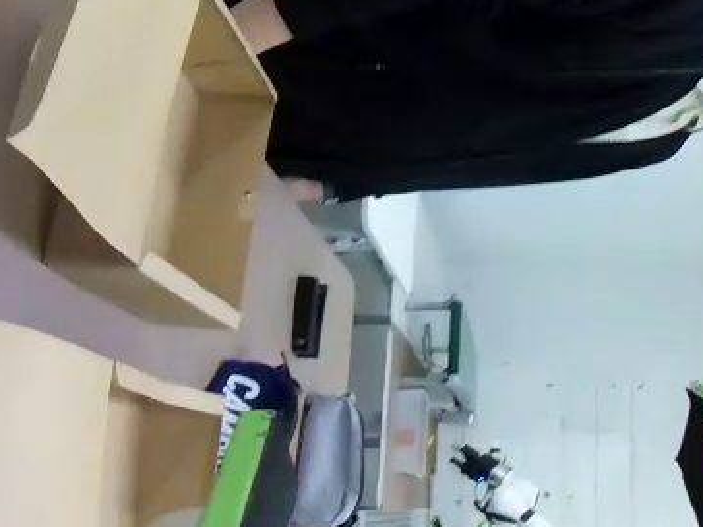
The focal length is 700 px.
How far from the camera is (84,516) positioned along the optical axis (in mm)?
384

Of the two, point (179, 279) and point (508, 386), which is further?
point (508, 386)

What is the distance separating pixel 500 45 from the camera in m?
0.745

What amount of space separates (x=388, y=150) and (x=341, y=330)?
0.465 meters

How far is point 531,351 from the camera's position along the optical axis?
3.783 metres

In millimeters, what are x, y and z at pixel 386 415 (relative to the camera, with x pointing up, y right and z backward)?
(-470, 101, -2141)

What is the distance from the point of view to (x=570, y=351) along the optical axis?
3.712 meters

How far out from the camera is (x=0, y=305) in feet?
1.427

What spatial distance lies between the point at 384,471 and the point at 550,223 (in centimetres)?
210.8

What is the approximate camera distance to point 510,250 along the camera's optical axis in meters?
4.058

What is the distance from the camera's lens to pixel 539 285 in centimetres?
391.4

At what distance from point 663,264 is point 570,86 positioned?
11.027 ft

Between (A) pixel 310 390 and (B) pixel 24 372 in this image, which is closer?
(B) pixel 24 372

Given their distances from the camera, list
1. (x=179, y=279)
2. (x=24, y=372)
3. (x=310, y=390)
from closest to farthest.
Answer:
(x=24, y=372) < (x=179, y=279) < (x=310, y=390)

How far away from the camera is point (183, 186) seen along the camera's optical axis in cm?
67.7

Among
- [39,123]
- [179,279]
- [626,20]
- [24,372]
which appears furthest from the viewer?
[626,20]

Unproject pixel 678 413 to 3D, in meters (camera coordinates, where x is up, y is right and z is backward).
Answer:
(-0.819, 1.714, -3.390)

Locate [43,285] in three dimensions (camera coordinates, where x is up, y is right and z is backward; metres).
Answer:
(-0.018, -0.225, -0.480)

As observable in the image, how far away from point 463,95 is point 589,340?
10.517ft

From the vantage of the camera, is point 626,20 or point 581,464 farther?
point 581,464

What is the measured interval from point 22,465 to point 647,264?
3898mm

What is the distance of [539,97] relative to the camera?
76.5 cm

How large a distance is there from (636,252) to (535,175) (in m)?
3.250
